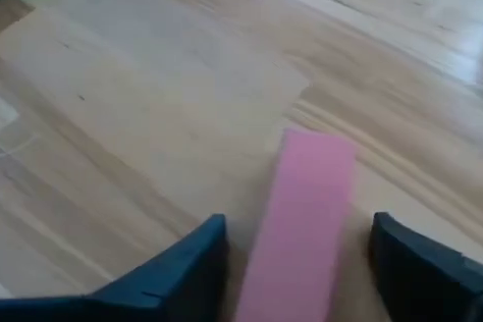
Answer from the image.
The camera sees the pink bar at pixel column 301, row 233 at a depth of 10 cm.
